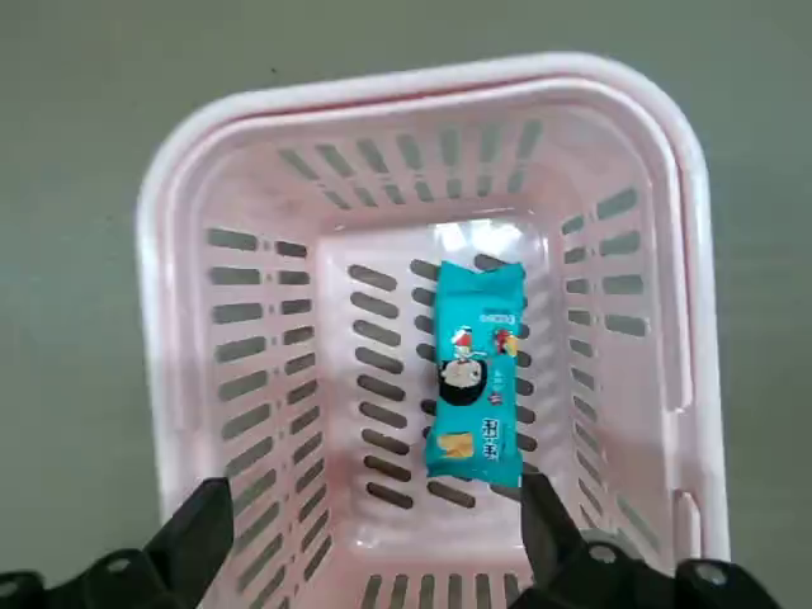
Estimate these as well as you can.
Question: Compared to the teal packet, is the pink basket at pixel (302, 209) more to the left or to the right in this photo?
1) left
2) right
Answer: 1

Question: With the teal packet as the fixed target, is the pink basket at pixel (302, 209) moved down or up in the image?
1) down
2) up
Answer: 1

